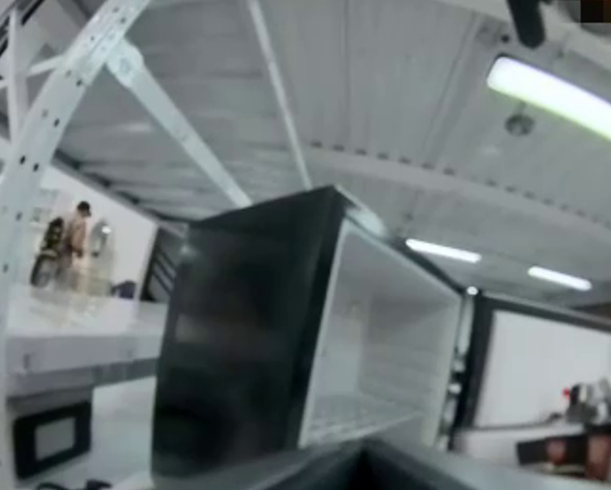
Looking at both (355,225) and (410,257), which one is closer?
(355,225)

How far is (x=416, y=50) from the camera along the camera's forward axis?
166.5 centimetres

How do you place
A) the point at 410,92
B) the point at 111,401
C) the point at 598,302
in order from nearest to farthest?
the point at 111,401
the point at 410,92
the point at 598,302

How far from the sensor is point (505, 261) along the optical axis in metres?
3.864

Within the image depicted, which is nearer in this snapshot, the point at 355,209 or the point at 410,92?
the point at 355,209

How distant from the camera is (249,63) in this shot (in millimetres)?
872

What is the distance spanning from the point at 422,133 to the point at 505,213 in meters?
1.648

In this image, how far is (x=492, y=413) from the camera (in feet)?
1.296

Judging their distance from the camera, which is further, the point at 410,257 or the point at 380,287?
the point at 380,287

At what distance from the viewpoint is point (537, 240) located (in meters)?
3.283

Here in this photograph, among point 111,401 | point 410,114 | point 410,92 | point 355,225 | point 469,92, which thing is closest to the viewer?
point 355,225

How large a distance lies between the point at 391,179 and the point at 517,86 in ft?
5.820

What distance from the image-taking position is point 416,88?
6.468 feet

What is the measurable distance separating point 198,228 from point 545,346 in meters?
0.664

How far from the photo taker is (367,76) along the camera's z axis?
2028 mm

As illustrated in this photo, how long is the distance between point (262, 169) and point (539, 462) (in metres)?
1.624

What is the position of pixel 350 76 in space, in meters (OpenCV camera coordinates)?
(0.297, -1.294, 2.082)

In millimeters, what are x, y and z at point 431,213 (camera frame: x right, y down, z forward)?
(1710, -474, 3709)

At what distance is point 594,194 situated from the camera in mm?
2063

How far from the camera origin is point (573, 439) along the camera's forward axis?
0.114m

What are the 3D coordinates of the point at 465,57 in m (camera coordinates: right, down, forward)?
(0.967, -1.267, 1.563)

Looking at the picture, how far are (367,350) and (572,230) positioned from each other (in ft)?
11.863

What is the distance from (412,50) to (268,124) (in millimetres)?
1254
